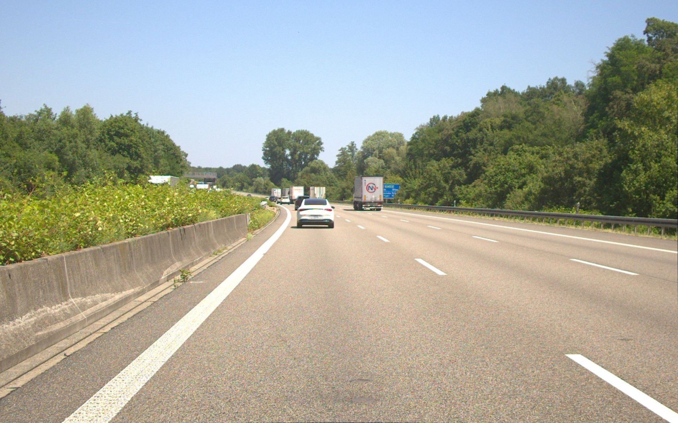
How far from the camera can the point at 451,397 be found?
931 cm

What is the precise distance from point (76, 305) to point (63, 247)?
30.6 inches

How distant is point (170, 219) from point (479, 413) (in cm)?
1444

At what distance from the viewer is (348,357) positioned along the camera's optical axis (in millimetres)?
11696

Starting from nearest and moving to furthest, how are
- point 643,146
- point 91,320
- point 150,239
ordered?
1. point 91,320
2. point 150,239
3. point 643,146

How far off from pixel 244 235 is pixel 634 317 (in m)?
25.9

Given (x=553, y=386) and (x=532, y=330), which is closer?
(x=553, y=386)

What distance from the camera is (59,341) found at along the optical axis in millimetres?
12135

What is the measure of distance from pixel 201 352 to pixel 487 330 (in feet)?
12.2

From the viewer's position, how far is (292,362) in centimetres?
1119

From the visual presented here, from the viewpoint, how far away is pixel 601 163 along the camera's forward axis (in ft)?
252

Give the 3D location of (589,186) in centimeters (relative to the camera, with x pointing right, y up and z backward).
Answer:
(1610, 131, -7700)

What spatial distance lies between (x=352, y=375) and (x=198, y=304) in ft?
23.2

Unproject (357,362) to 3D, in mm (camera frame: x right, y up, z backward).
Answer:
(188, -1438, -11229)

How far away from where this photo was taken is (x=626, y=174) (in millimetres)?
67201

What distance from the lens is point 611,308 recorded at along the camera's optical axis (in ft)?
54.9

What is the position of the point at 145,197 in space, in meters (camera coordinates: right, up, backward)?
(-3.63, 0.17, -22.90)

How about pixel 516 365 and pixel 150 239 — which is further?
pixel 150 239

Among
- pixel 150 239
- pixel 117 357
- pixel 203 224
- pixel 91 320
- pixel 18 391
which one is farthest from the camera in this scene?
pixel 203 224

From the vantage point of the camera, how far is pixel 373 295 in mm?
18767

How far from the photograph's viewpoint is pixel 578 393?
376 inches

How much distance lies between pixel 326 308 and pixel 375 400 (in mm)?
7403

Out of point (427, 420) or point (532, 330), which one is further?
point (532, 330)
